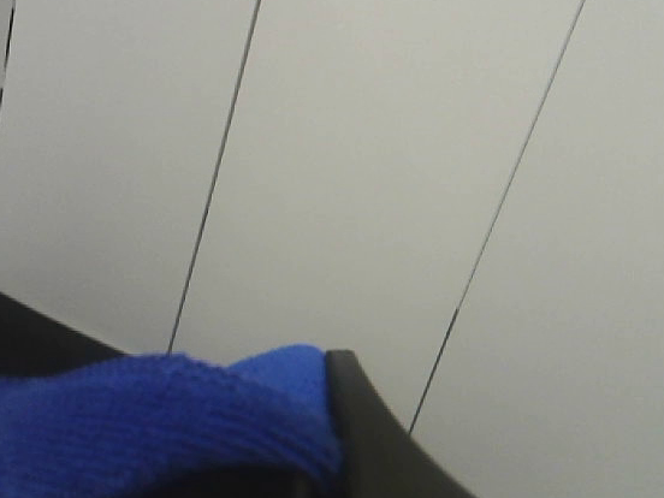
Question: What's the depth to the spot at (592, 316)? Measure in centimetres. A rough figure will do. Format: JSON
Answer: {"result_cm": 59}

Question: Tell me the distance between the spot at (519, 54) and the spot at (448, 143). Measure in centimetres. A rough figure will do. Format: JSON
Answer: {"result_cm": 10}

Question: Along the viewing direction, how far away is the spot at (22, 111)? Measure in centimetres. A rough figure will do. Format: JSON
Answer: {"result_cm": 68}

Question: Need depth of the spot at (519, 54) from the camera. Measure in centimetres. A rough figure will do. Format: JSON
Answer: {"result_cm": 54}

